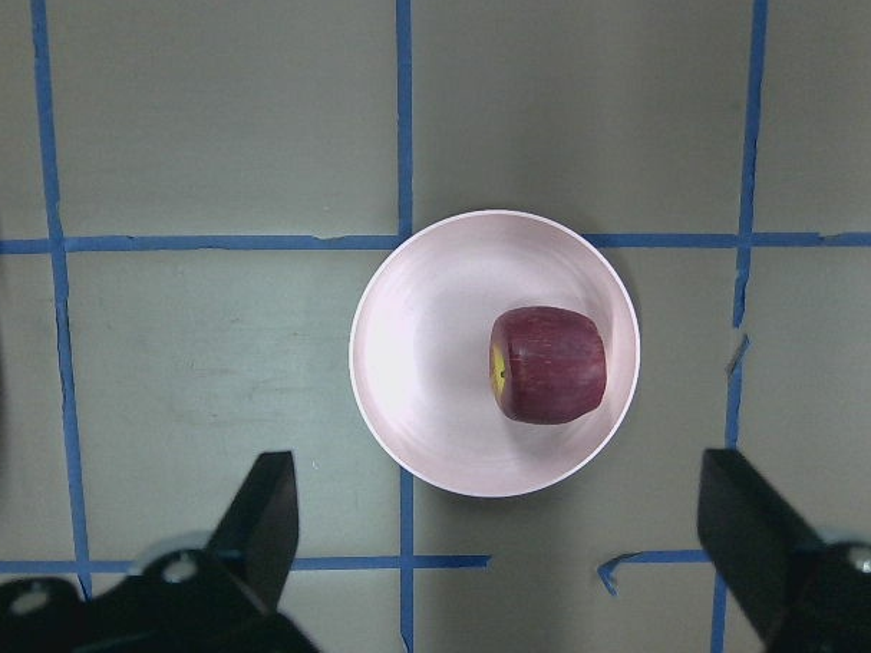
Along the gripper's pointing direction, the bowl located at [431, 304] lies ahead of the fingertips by 0.31 m.
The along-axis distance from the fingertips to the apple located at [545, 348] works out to 0.24 m.
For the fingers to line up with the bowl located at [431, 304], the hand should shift 0.03 m to the left.
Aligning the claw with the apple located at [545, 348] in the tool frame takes 0.04 m to the right and 0.04 m down.
